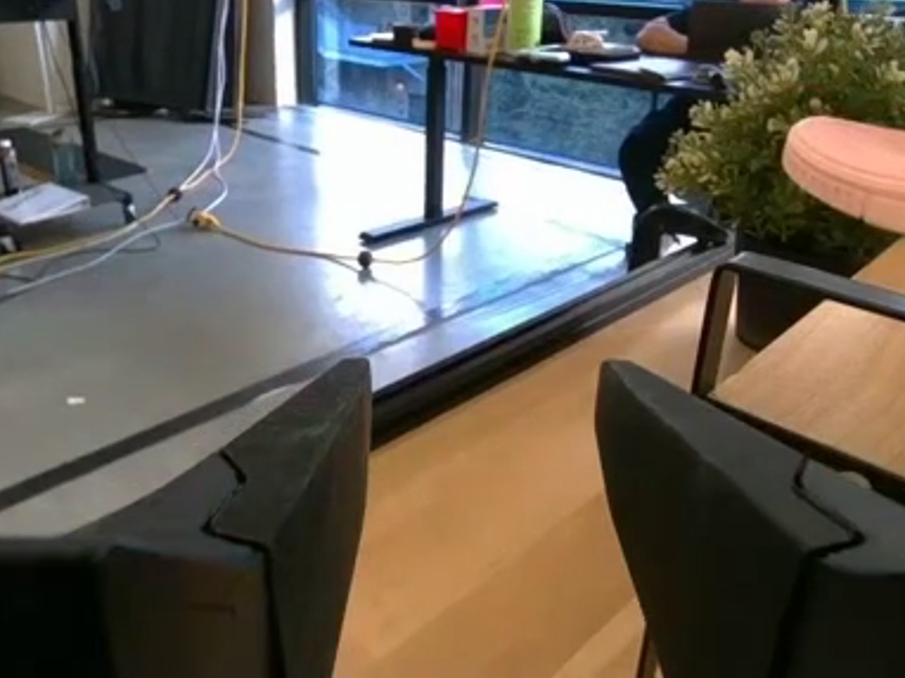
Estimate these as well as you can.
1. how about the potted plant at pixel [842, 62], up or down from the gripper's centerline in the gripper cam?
Direction: up.
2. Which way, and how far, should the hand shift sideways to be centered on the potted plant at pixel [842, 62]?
Maybe 22.9 centimeters to the right.
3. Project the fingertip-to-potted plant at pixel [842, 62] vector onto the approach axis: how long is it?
I'd say 35.0 centimeters.
